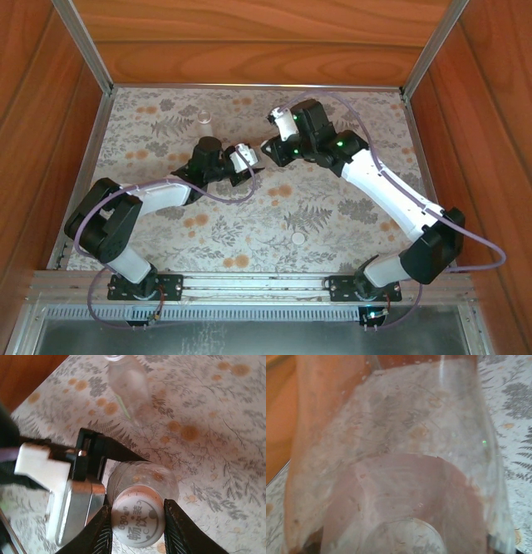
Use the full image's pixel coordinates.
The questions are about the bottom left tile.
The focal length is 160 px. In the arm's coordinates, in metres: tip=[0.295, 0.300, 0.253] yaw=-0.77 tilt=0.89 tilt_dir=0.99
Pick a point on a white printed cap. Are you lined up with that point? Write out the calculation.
White printed cap: pixel (135, 514)
Where the gripper would land, going straight down: (165, 519)
Gap right in the picture ≈ 0.003 m
Gap up in the picture ≈ -0.003 m
Picture right, in the arm's axes = (cos(yaw), sin(yaw)) = (cos(-0.77), sin(-0.77)) = (0.718, -0.696)
Picture up, in the arm's axes = (-sin(yaw), cos(yaw)) = (0.696, 0.718)
Move = gap right × picture right + gap up × picture up = 0.003 × (0.718, -0.696) + (-0.003) × (0.696, 0.718) = (0.000, -0.004) m
Goal = tip + move = (0.295, 0.300) + (0.000, -0.004) = (0.295, 0.296) m
Distance to move = √(0.000² + (-0.004)²) = 0.004 m
Lined up (within 0.02 m)? 0.004 < 0.02, so yes
